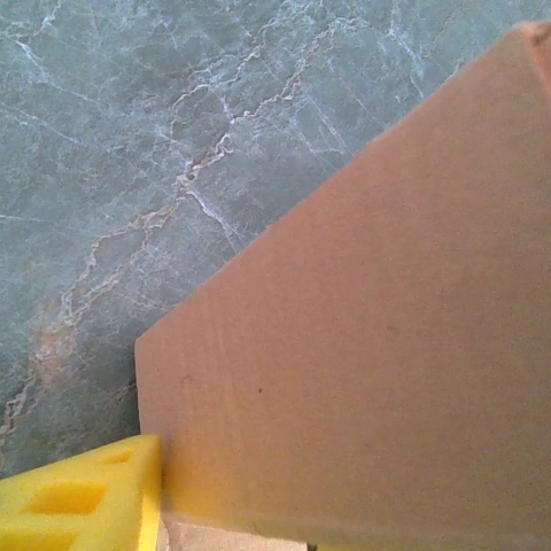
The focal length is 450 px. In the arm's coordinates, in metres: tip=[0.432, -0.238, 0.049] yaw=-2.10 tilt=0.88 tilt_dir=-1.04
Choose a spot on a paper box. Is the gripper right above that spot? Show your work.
Paper box: pixel (379, 332)
Spot straight below the gripper: (171, 436)
Error right in the image ≈ -0.010 m (as if seen from straight overhead; perspective puts the point's pixel right of the landing spot)
Error up in the image ≈ 0.015 m
Image right, in the arm's axes = (cos(yaw), sin(yaw)) = (cos(-2.10), sin(-2.10)) = (-0.505, -0.863)
Image up, in the arm's axes = (-sin(yaw), cos(yaw)) = (0.863, -0.505)
Move = error right × image right + error up × image up = -0.010 × (-0.505, -0.863) + 0.015 × (0.863, -0.505) = (0.018, 0.001) m
Goal = tip + move = (0.432, -0.238) + (0.018, 0.001) = (0.450, -0.237) m
Length of the move = √(0.018² + 0.001²) = 0.018 m
Lined up (within 0.02 m)? 0.018 < 0.02, so yes
